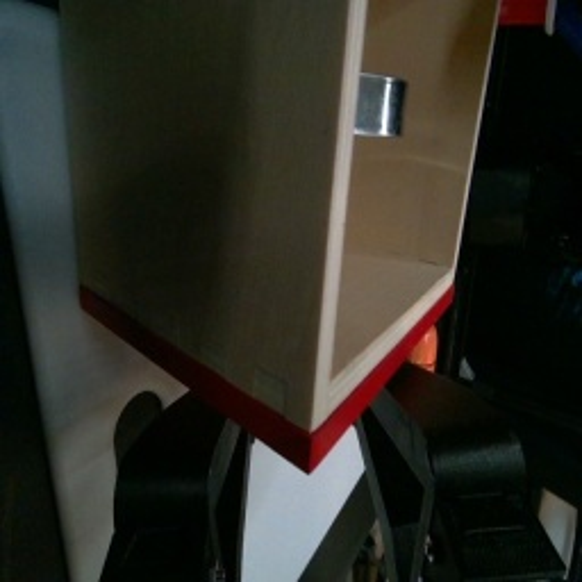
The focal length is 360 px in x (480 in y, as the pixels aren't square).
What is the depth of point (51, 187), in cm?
11.0
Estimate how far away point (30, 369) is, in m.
0.11
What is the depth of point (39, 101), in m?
0.10
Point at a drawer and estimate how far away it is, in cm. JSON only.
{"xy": [230, 205], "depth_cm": 6.6}
